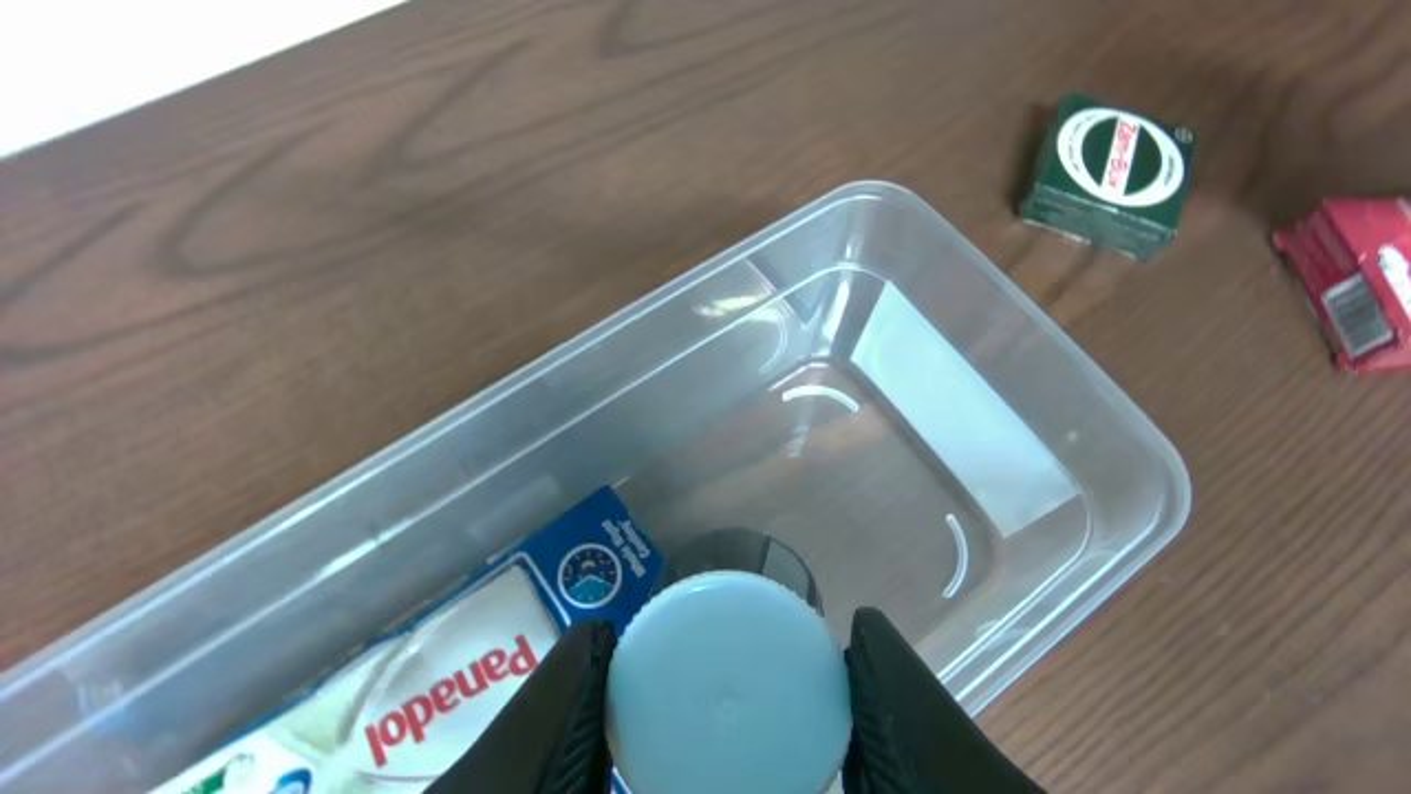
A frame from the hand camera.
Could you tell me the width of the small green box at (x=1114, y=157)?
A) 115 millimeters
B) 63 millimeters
B

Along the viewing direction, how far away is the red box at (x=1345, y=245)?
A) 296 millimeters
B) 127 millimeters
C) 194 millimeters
A

